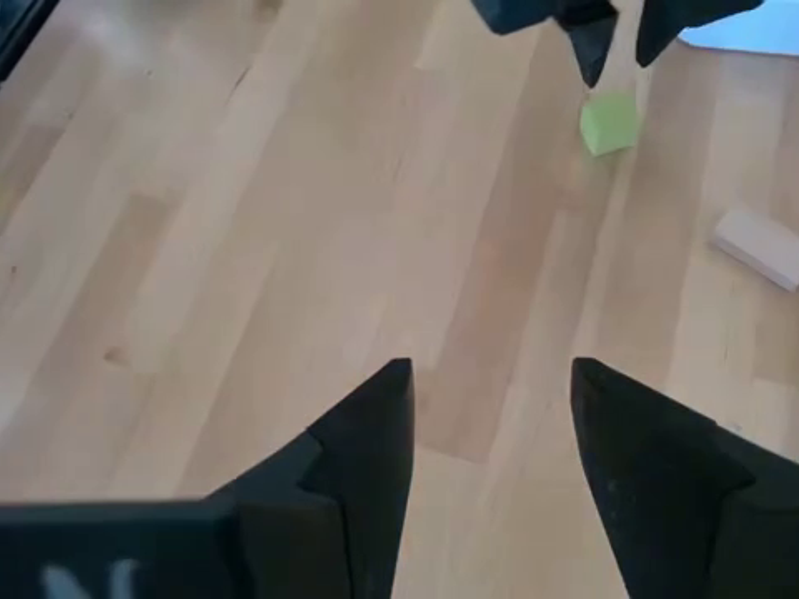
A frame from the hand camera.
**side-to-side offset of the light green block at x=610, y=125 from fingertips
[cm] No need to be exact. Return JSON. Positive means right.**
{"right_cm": 11}

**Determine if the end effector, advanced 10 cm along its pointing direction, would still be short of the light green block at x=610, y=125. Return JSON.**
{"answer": true}

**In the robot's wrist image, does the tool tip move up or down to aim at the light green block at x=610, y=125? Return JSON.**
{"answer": "up"}

